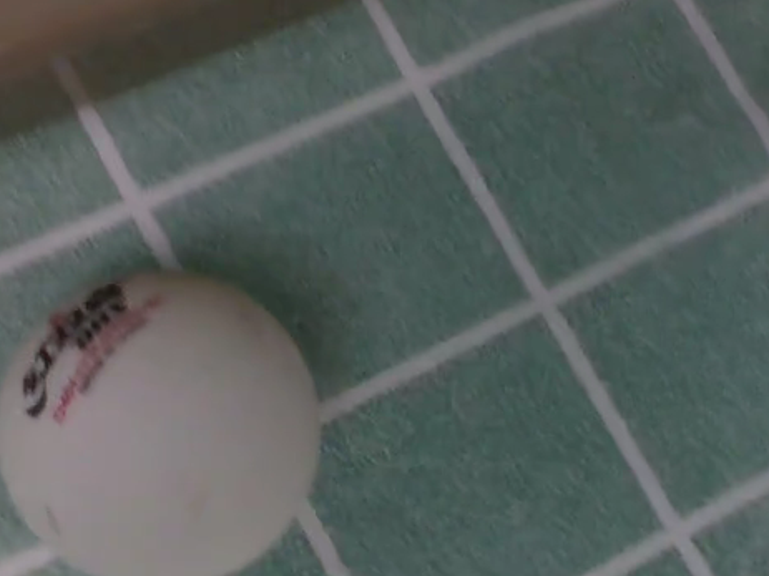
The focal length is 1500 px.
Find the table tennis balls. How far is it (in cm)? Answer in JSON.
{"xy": [156, 432], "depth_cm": 17.8}
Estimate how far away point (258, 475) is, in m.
0.182
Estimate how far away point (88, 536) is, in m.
0.176
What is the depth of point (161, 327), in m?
0.184
